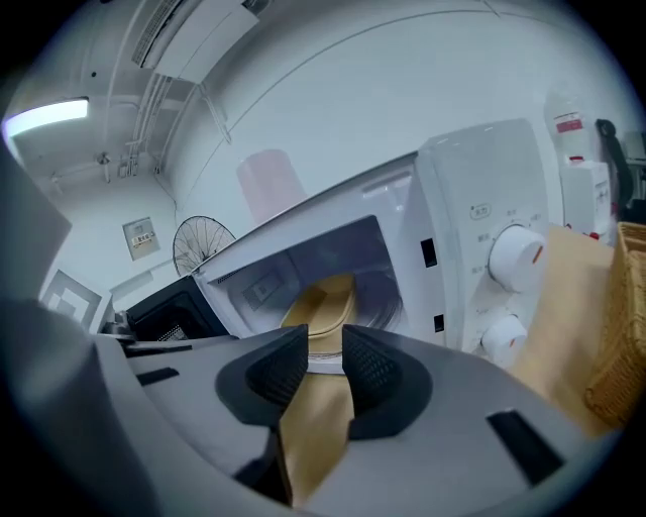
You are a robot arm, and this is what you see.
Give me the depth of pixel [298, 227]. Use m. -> approx. 0.14 meters
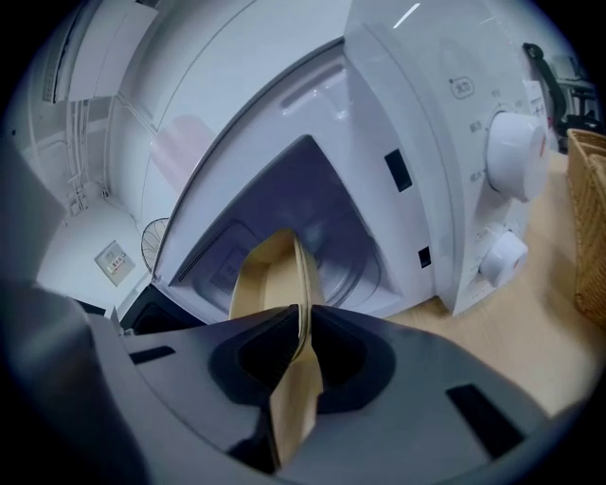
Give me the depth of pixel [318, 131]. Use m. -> approx. 0.06 meters
